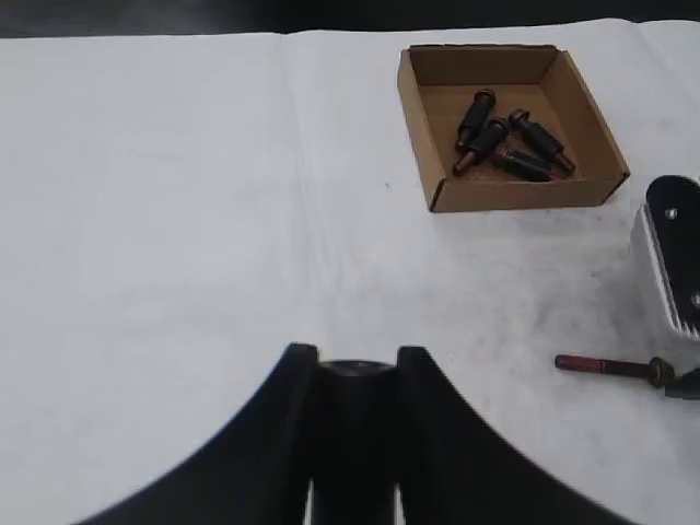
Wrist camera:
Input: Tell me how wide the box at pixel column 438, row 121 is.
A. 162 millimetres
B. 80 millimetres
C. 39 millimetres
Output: A.
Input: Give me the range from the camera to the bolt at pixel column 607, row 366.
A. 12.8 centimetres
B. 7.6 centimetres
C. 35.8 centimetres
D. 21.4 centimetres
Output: C.
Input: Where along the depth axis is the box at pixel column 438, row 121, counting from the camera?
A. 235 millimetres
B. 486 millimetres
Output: B.
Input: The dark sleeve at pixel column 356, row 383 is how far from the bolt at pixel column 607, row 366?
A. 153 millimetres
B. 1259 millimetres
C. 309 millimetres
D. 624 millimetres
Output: C.
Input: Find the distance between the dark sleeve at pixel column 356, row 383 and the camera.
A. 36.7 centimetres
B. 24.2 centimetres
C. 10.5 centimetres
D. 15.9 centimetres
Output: C.
